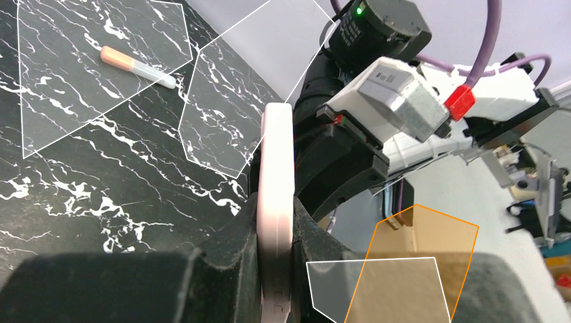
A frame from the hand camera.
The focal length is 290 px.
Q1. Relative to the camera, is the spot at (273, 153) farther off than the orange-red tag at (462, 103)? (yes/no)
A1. no

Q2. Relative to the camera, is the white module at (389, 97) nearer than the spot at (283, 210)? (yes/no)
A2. no

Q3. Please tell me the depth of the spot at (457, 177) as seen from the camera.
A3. ~108.5 in

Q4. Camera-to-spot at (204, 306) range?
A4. ~1.7 in

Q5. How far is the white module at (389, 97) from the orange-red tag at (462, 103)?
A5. ~1.9 in

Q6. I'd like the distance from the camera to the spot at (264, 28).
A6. ~27.6 in

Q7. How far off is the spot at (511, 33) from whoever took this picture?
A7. ~23.7 in

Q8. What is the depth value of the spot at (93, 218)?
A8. ~13.4 in

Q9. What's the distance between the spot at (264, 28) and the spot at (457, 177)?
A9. ~107.0 in

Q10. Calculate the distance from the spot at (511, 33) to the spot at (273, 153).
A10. ~29.3 in

